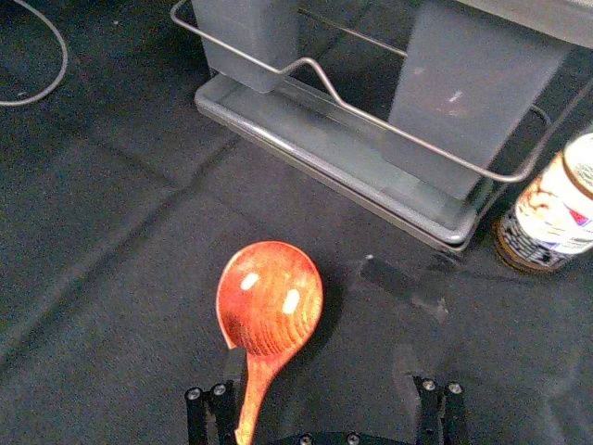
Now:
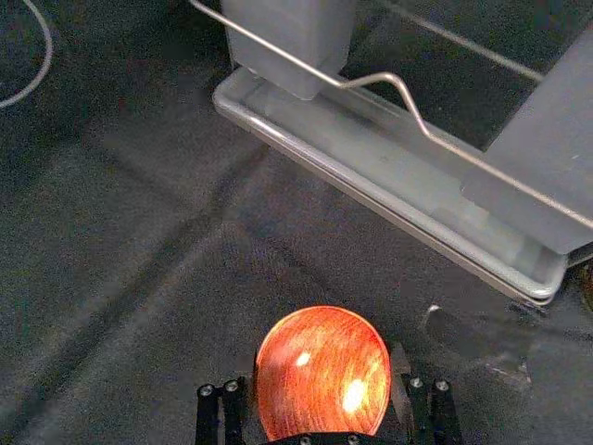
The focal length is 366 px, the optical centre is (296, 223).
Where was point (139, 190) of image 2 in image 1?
[132, 171]
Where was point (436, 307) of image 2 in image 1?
[372, 256]
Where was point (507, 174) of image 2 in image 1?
[405, 133]
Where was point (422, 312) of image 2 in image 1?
[359, 260]
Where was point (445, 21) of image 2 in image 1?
[392, 40]
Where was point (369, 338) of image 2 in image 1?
[306, 266]
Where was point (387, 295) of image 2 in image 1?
[331, 246]
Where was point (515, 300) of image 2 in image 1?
[437, 249]
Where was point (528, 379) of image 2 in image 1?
[445, 310]
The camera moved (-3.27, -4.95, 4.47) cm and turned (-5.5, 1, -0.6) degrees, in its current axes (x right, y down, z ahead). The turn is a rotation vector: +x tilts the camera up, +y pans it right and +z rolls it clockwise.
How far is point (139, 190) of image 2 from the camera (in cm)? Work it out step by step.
In image 1: (132, 171)
Lens distortion: small
With the camera's turn undone = (132, 171) rotated by (5.5, -1, 0.6) degrees = (122, 132)
Parallax in y = 132 - 190 = -58 px
Pixels from centre = 132 - 223 = -91 px
Depth = (focal length * move down - pixels from centre * move ahead) / parallax = (366 * (-4.95) - (-91) * 4.47) / (-58) = (-1811.7 - (-406.77)) / (-58) = -1404.93 / (-58) = 24.2 cm
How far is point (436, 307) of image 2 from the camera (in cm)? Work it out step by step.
In image 1: (372, 256)
Lens distortion: small
With the camera's turn undone = (372, 256) rotated by (5.5, -1, 0.6) degrees = (365, 221)
Parallax in y = 221 - 307 = -86 px
Pixels from centre = 221 - 223 = -2 px
Depth = (focal length * move down - pixels from centre * move ahead) / parallax = (366 * (-4.95) - (-2) * 4.47) / (-86) = (-1811.7 - (-8.94)) / (-86) = -1802.76 / (-86) = 21.0 cm
